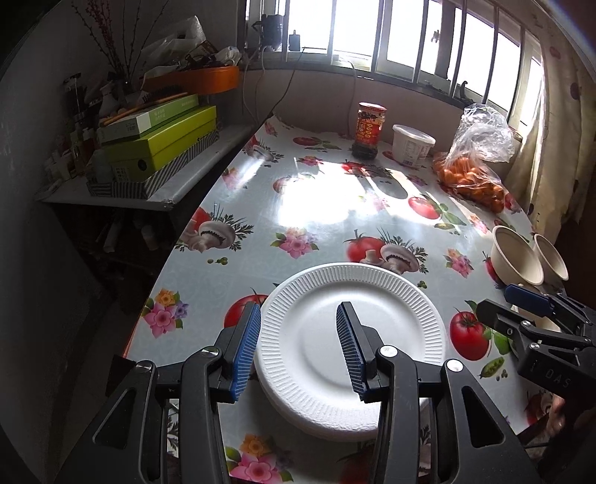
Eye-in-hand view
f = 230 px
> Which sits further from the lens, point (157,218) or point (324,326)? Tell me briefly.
Point (157,218) is more distant.
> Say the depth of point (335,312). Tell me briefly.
Point (335,312) sits about 218 mm away.
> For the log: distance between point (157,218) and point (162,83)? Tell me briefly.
Somewhere around 408 mm.
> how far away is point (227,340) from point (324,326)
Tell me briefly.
Estimated: 139 mm.
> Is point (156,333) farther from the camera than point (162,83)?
no
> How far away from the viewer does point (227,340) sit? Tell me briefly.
The camera is 87 mm from point (227,340).
